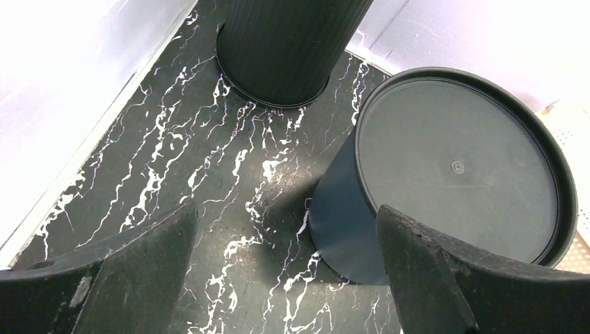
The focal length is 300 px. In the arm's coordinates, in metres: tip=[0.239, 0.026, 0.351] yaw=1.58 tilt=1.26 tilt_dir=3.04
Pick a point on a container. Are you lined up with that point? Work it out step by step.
Container: at (292, 42)
Spot straight below the gripper: (213, 259)
Gap right in the image ≈ 0.068 m
Gap up in the image ≈ 0.293 m
Image right, in the arm's axes = (cos(yaw), sin(yaw)) = (cos(1.58), sin(1.58)) = (-0.009, 1.000)
Image up, in the arm's axes = (-sin(yaw), cos(yaw)) = (-1.000, -0.009)
Move = gap right × image right + gap up × image up = 0.068 × (-0.009, 1.000) + 0.293 × (-1.000, -0.009) = (-0.294, 0.065) m
Target = tip + move = (0.239, 0.026) + (-0.294, 0.065) = (-0.055, 0.091) m
Distance to move = √((-0.294)² + 0.065²) = 0.301 m
Lined up (within 0.02 m)? 0.301 ≥ 0.02, so no
